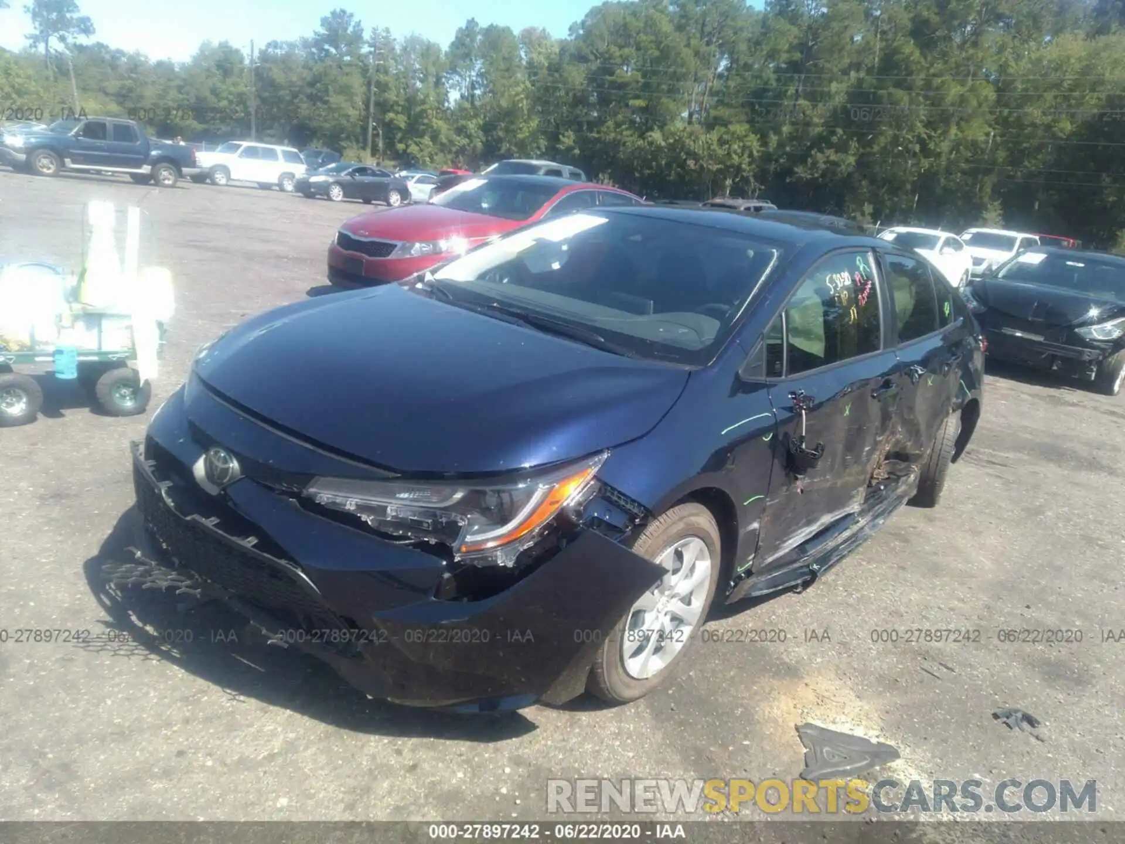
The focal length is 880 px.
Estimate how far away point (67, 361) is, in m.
4.891
